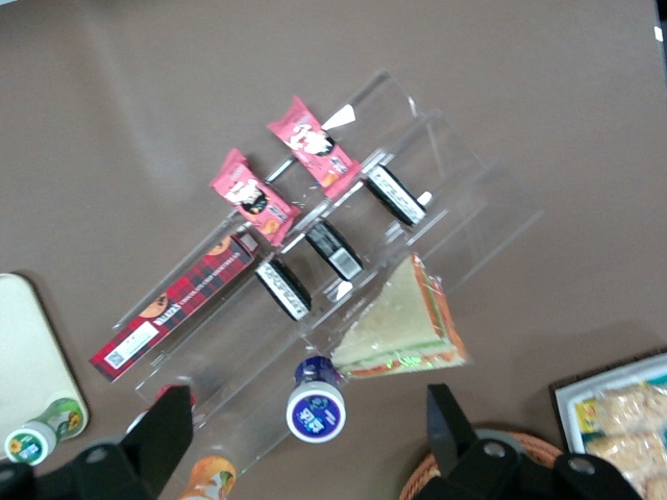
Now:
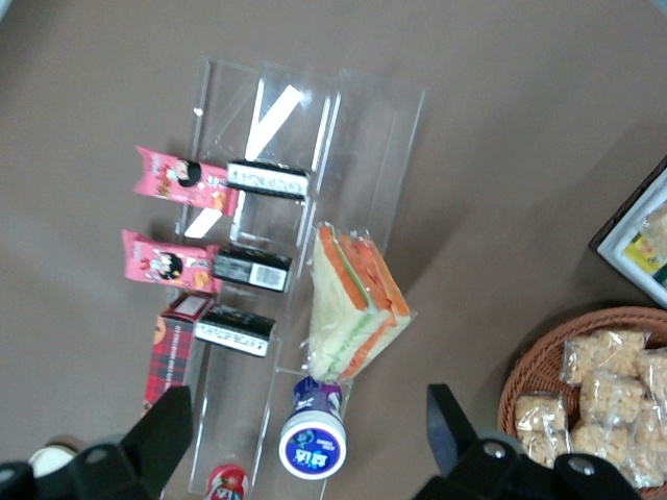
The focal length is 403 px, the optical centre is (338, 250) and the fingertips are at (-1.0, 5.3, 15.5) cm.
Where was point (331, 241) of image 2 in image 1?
[420, 271]
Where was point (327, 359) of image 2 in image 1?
[365, 354]
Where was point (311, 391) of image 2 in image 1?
[325, 369]
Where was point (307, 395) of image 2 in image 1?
[322, 371]
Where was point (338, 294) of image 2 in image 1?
[419, 313]
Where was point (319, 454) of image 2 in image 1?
[319, 422]
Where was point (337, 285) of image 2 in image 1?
[420, 306]
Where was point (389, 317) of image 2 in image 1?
[451, 351]
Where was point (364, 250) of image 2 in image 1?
[437, 292]
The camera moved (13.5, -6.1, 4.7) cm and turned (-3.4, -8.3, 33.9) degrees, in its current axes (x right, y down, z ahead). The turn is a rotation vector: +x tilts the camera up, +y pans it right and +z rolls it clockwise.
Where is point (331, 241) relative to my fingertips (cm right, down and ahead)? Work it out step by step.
In image 1: (420, 271)
Lens distortion: small
With the camera's turn undone = (420, 271) rotated by (3.4, 8.3, -33.9) degrees = (471, 180)
Disparity in x = 471 − 331 = 140 px
Pixels from centre = 471 − 338 = 133 px
Depth = (focal length × move right − pixels from centre × move ahead) / disparity = (403 × 13.5 − 133 × 4.7) / 140 = (5440.5 − 625.1) / 140 = 4815.4 / 140 = 34.4 cm
Right of the camera = (x − centre x) × depth / focal length = (331 − 338) × 34.4 / 403 = -0.6 cm
Down from the camera = (y − centre y) × depth / focal length = (241 − 250) × 34.4 / 403 = -0.8 cm
From the fingertips = (right, down, depth) − fingertips = (-0.6, -0.8, 34.4) − (-1.0, 5.3, 15.5) = (0.4, -6.1, 18.9) cm
Between the fingers? no
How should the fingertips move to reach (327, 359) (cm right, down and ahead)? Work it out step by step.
In image 1: (365, 354)
Lens distortion: small
With the camera's turn undone = (365, 354) rotated by (3.4, 8.3, -33.9) degrees = (469, 283)
Disparity in x = 469 − 327 = 142 px
Pixels from centre = 469 − 338 = 131 px
Depth = (focal length × move right − pixels from centre × move ahead) / disparity = (403 × 13.5 − 131 × 4.7) / 142 = (5440.5 − 615.7) / 142 = 4824.8 / 142 = 34.0 cm
Right of the camera = (x − centre x) × depth / focal length = (327 − 338) × 34.0 / 403 = -0.9 cm
Down from the camera = (y − centre y) × depth / focal length = (359 − 250) × 34.0 / 403 = 9.2 cm
From the fingertips = (right, down, depth) − fingertips = (-0.9, 9.2, 34.0) − (-1.0, 5.3, 15.5) = (0.1, 3.9, 18.5) cm
Between the fingers? no
